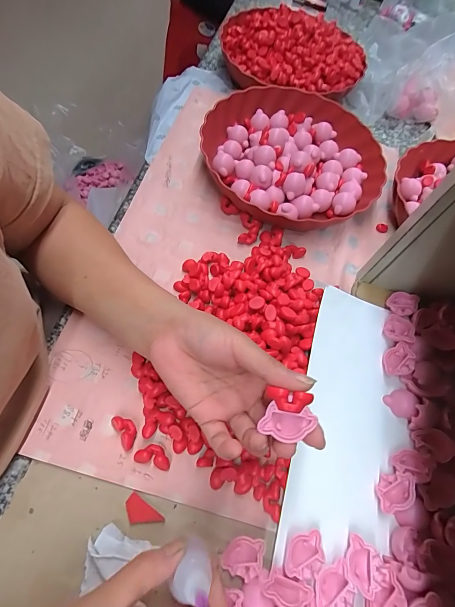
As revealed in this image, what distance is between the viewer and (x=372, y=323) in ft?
1.20

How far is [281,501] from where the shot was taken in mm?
292

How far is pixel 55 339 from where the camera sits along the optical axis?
336 millimetres

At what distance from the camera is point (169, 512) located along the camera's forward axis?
28.3 cm

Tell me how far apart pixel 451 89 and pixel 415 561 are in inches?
23.52

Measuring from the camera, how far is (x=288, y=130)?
1.592 feet

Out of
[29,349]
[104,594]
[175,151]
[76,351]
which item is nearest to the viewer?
[104,594]

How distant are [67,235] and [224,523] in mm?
294

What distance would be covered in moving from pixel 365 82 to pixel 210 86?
10.29 inches

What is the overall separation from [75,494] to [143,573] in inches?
4.11

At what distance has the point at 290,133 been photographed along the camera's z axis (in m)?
0.49

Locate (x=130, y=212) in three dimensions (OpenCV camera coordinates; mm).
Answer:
(-123, -115, 414)

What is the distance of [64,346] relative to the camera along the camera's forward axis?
0.33m

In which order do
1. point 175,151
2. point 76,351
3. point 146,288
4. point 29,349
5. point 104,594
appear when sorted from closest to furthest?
1. point 104,594
2. point 29,349
3. point 146,288
4. point 76,351
5. point 175,151

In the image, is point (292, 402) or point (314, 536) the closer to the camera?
point (292, 402)

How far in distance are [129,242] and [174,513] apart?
0.941ft

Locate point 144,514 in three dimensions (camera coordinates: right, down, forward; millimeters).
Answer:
(-69, 175, 276)

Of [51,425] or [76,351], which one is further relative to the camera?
[76,351]

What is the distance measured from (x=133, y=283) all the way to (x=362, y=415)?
10.00 inches

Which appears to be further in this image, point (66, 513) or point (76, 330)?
point (76, 330)

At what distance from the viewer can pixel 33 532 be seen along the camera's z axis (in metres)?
0.27

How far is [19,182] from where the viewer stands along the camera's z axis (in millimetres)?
257

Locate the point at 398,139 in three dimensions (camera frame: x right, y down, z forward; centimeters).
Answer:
(28.0, -26.9, 54.5)
